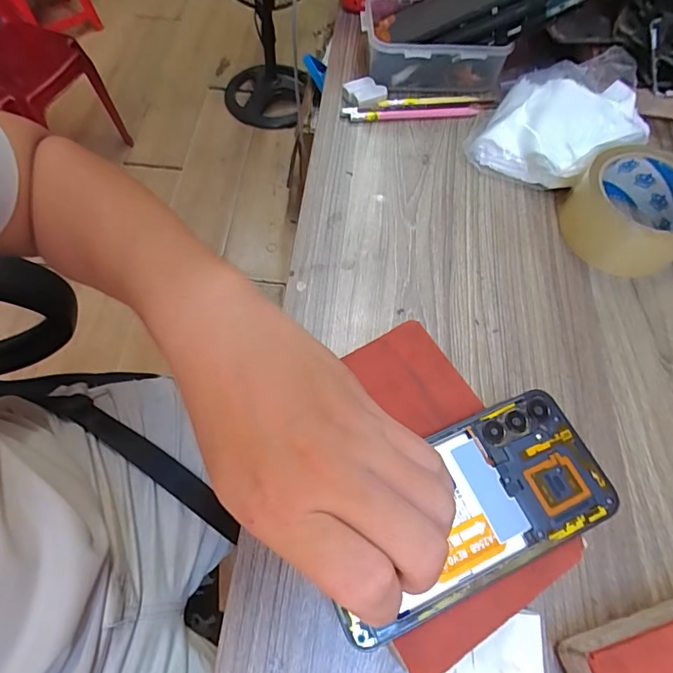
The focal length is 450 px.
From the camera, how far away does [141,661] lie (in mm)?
369

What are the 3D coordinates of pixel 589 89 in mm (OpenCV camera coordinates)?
(228, -223, 402)

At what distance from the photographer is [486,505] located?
0.23m

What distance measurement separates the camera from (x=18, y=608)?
10.41 inches

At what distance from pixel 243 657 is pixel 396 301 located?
244 mm

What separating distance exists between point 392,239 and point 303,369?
19.9 centimetres

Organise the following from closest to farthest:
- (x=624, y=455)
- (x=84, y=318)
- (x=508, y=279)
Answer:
(x=624, y=455) < (x=508, y=279) < (x=84, y=318)

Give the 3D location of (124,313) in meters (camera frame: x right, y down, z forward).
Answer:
(-0.513, -0.055, 1.078)

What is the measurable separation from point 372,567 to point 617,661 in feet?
0.49

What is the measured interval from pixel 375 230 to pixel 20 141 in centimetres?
25.9

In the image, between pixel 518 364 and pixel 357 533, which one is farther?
pixel 518 364

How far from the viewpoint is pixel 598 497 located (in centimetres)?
23.8

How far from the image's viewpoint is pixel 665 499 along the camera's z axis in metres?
0.29

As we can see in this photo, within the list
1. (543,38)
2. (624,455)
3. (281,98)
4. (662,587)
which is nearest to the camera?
(662,587)

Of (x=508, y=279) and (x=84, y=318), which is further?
(x=84, y=318)

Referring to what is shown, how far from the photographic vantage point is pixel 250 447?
0.605 ft

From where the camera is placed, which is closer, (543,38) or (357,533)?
(357,533)

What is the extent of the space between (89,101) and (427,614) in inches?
60.04

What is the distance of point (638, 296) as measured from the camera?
0.35 metres

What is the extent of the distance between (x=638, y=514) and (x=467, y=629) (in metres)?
0.15

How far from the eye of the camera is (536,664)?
0.23m

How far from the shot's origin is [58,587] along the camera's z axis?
0.932 ft

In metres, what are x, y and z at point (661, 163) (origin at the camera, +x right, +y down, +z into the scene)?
(0.259, -0.138, 0.356)
